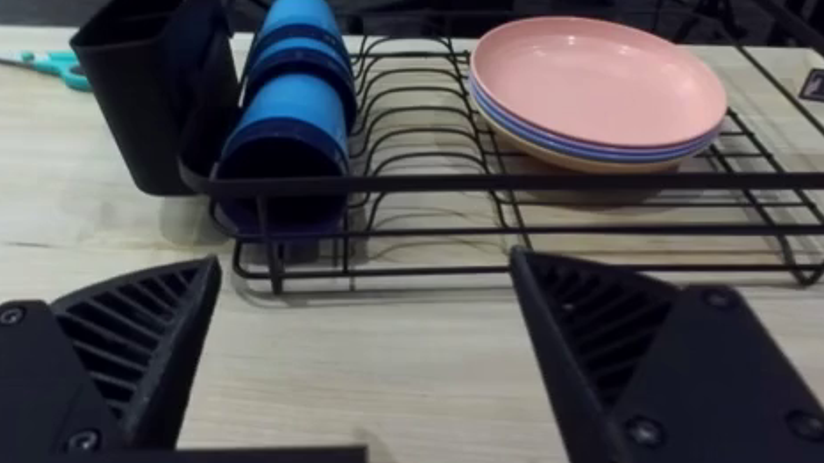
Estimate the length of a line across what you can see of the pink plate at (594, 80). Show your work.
True size ~ 17.5 cm
Opposite edges: (472, 61), (726, 103)
Size in pixels = sqrt((726 - 472)**2 + (103 - 61)**2) = 257 px
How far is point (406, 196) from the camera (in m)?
0.450
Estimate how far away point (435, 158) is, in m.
0.483
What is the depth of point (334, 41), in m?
0.450
